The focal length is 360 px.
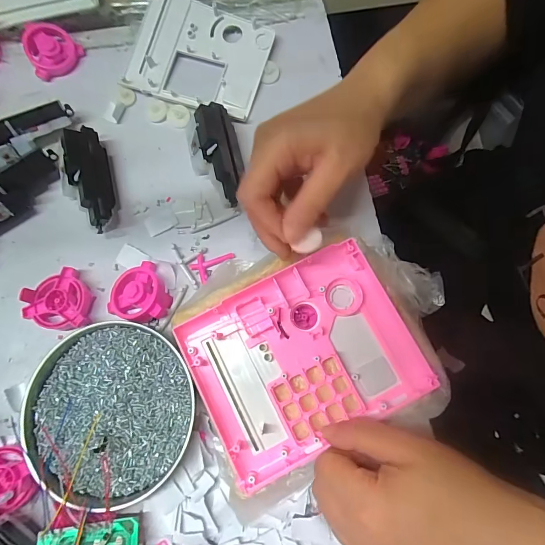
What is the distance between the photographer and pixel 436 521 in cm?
19.3

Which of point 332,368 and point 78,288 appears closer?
point 332,368

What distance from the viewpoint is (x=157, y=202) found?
354 millimetres

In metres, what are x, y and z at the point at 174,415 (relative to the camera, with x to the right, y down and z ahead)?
(-0.080, 0.118, 0.297)

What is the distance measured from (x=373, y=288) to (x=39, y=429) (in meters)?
0.292

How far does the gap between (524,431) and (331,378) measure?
22.5cm

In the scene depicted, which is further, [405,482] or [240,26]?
[240,26]

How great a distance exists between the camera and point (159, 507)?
282 millimetres

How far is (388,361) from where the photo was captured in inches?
11.34

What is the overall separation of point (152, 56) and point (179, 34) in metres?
0.037

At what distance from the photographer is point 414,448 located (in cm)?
22.0

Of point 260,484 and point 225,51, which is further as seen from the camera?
point 225,51

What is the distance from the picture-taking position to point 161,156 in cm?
36.9

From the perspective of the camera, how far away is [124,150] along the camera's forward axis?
372mm

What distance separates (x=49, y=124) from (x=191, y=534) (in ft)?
1.261

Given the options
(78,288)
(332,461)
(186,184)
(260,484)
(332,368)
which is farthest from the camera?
(186,184)

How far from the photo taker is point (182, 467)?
0.284m

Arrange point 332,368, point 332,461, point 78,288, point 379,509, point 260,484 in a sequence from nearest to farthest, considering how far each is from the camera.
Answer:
point 379,509, point 332,461, point 260,484, point 332,368, point 78,288

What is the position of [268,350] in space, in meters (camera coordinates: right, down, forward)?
(-0.003, 0.063, 0.289)

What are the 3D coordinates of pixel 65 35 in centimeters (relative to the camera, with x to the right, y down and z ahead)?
(-21.8, -25.0, 38.1)

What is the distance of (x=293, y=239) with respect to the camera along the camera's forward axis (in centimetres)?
24.9

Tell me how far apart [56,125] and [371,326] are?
352 millimetres

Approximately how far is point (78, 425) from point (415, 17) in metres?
0.423
